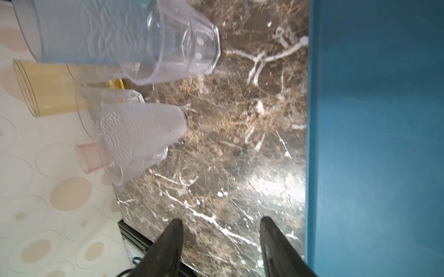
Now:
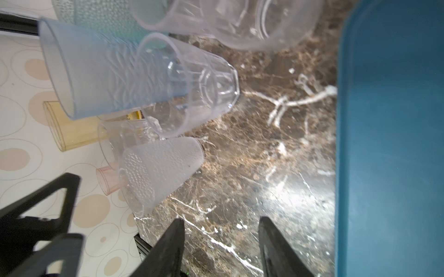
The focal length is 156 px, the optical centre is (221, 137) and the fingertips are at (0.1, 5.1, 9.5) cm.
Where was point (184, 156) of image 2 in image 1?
[165, 119]
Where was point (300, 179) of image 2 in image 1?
[276, 137]
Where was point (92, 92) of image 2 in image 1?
[62, 29]
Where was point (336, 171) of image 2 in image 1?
[307, 124]
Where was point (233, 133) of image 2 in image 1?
[215, 97]
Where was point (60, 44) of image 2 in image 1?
out of view
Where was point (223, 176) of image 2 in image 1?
[204, 143]
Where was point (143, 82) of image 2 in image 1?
[120, 30]
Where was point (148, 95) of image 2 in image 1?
[126, 48]
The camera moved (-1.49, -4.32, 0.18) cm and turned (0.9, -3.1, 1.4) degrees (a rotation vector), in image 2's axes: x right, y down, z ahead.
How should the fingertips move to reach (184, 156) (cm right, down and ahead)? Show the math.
Match in image 1: (165, 119)
Lens distortion: small, but non-square pixels can throw off triangulation
Estimated depth ~ 22.3 cm
Right of the camera ~ -5.3 cm
Down from the camera ~ 2.5 cm
Offset = (right, down, depth) - fingertips = (-5.3, 2.5, 22.3) - (0.1, 5.1, 9.5) = (-5.4, -2.6, 12.8) cm
If I closed now, would that point be between the fingertips? no
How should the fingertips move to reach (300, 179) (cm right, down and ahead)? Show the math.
Match in image 1: (276, 137)
Lens distortion: small
Corrected for the turn = (276, 137) rotated by (-0.9, 3.1, -1.4) degrees = (286, 138)
Parallax in y = 138 - 179 = -41 px
Pixels from centre = 138 - 137 = 1 px
Depth = (focal length * move down - pixels from centre * move ahead) / parallax = (156 * (-4.32) - 1 * 0.18) / (-41) = (-673.92 - 0.18) / (-41) = -674.1 / (-41) = 16.4 cm
Right of the camera ~ 8.4 cm
Down from the camera ~ 4.1 cm
Offset = (right, down, depth) - fingertips = (8.4, 4.1, 16.4) - (0.1, 5.1, 9.5) = (8.3, -1.0, 6.9) cm
If I closed now, would that point be between the fingertips? no
